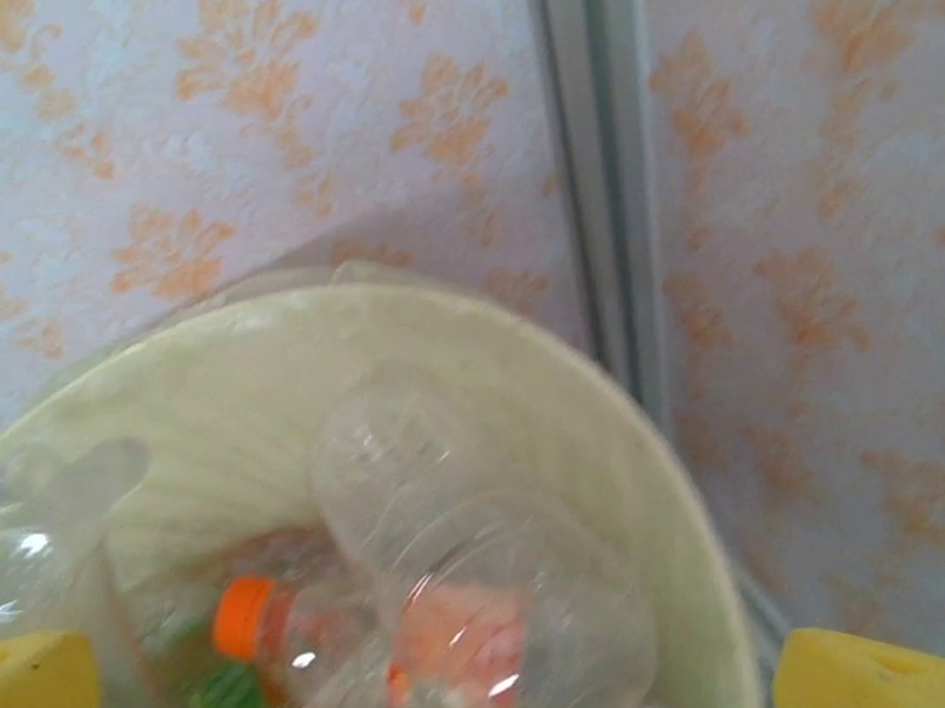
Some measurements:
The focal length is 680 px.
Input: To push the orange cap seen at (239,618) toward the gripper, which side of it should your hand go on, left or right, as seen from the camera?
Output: left
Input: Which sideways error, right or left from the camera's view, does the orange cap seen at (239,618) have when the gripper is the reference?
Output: left
